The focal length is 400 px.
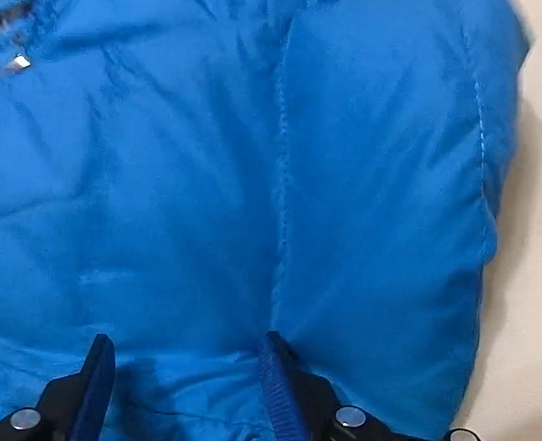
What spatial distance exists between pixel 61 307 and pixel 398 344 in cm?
11.3

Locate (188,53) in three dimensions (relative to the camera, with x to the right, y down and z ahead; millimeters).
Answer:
(-29, -64, 141)

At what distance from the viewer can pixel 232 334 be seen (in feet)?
0.402

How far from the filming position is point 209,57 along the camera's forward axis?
13.7 cm

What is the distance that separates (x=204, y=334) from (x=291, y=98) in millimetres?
83

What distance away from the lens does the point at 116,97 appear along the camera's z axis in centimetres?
14.0

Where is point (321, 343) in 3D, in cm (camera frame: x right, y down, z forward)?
(1.6, 3.6, 11.4)

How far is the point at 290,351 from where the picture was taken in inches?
4.65

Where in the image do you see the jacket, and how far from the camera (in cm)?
(186, 157), 12.8 cm

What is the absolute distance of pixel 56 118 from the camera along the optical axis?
0.468ft

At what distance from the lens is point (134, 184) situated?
129 millimetres

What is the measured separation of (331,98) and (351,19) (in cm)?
3.2

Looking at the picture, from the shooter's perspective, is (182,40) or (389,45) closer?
(389,45)

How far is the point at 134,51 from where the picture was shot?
14.5cm

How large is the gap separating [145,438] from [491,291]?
13.6 centimetres

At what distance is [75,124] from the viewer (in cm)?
14.0

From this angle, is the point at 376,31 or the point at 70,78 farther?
the point at 70,78
